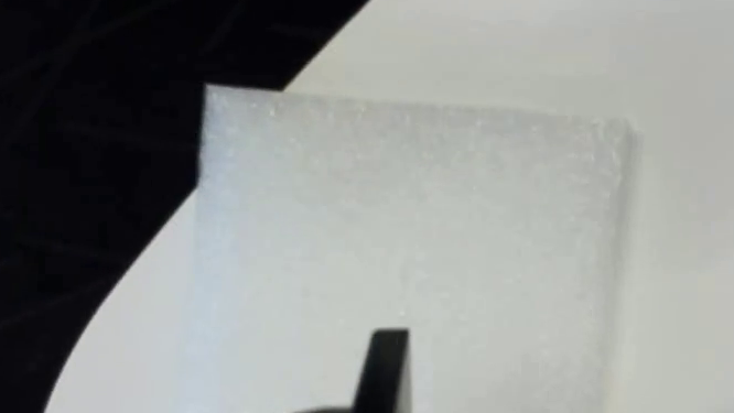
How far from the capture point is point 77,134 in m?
1.139

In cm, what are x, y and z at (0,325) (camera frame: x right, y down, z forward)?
(-49.6, 16.6, 117.4)

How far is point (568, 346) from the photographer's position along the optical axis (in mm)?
203

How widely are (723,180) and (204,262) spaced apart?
0.465 ft

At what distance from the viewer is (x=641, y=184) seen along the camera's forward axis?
199 mm

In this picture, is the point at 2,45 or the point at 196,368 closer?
the point at 196,368

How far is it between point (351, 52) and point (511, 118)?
48 mm

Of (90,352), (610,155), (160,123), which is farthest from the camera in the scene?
(160,123)

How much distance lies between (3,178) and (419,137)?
108.3cm

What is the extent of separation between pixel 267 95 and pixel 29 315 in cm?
104.1

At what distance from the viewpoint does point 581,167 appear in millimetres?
202

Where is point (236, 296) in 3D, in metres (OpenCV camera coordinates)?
(-0.036, 0.026, 0.232)

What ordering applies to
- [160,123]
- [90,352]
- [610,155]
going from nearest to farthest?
1. [610,155]
2. [90,352]
3. [160,123]

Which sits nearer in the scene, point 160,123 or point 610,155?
point 610,155

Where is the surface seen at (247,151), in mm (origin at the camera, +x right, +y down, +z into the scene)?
(-32, -15, 229)

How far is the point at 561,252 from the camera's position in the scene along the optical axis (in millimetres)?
204

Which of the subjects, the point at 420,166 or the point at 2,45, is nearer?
the point at 420,166

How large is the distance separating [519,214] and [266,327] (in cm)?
7.8

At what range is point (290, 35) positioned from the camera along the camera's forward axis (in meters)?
1.051

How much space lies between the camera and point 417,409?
0.216 metres

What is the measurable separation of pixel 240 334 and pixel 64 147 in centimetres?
98.9

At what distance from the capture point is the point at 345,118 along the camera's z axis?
221mm

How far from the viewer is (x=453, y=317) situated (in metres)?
0.213
